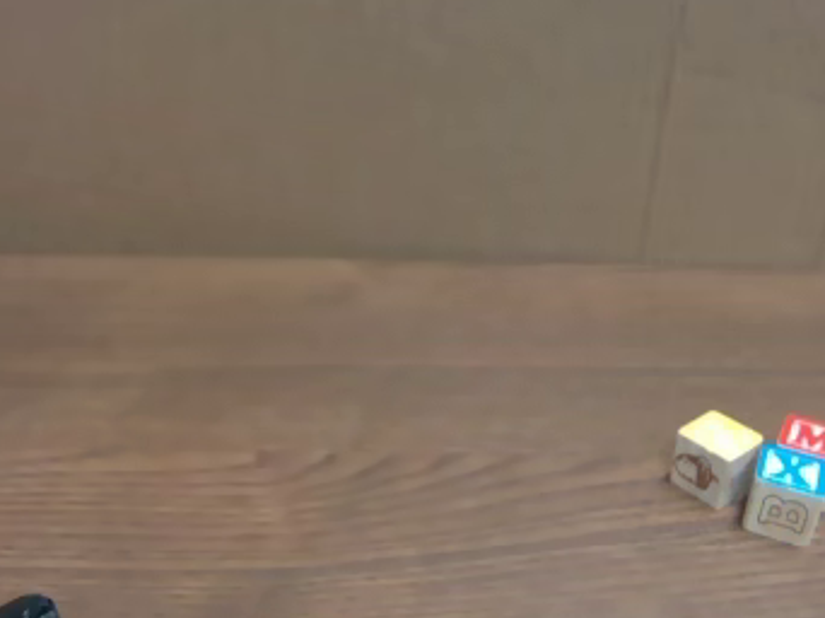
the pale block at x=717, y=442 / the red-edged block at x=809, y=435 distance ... 0.05 m
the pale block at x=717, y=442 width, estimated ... 0.04 m
